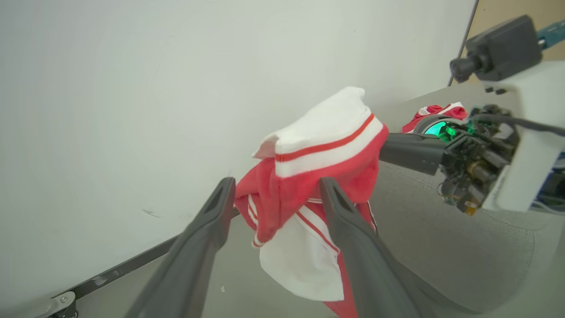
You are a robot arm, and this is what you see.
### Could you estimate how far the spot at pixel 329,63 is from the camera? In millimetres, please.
799 mm

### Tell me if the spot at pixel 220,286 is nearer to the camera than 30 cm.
no

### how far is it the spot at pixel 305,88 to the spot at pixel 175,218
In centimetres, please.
61.7 cm

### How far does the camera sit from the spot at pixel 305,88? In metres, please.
0.783 m

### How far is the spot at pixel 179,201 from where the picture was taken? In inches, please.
25.9 in

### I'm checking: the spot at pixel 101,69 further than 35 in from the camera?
no

